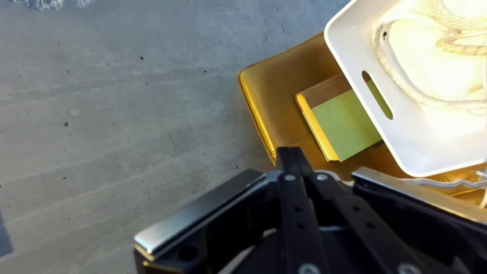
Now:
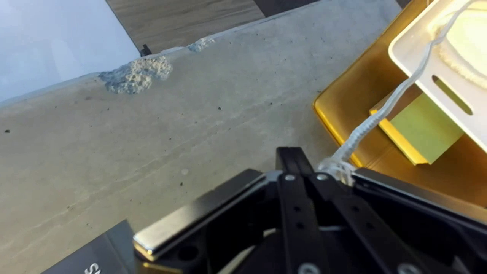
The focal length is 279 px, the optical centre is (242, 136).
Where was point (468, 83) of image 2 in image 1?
[397, 89]
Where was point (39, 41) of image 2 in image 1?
out of view
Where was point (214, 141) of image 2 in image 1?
[124, 90]
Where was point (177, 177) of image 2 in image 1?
[62, 115]
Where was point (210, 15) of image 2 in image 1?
out of view
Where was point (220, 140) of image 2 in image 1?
[131, 91]
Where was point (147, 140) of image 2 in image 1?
[35, 64]
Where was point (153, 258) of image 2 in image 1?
on the gripper
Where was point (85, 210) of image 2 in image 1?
out of view
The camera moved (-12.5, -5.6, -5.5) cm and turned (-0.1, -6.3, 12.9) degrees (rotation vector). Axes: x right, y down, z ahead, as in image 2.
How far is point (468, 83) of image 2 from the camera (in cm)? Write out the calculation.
Match in image 1: (397, 89)
Lens distortion: small
Without the rotation = (397, 89) rotated by (0.1, 6.3, -12.9) degrees = (424, 46)
Shift in x = 424 − 468 = -44 px
Pixels from centre = 424 − 242 = 182 px
Depth = (focal length × move right − pixels from centre × move ahead) / shift = (279 × (-12.5) − 182 × (-5.5)) / (-44) = (-3487.5 − (-1001)) / (-44) = -2486.5 / (-44) = 56.5 cm
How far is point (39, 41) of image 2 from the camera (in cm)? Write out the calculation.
Match in image 1: out of view, so can't triangulate
Depth by eye ≈ 118.0 cm
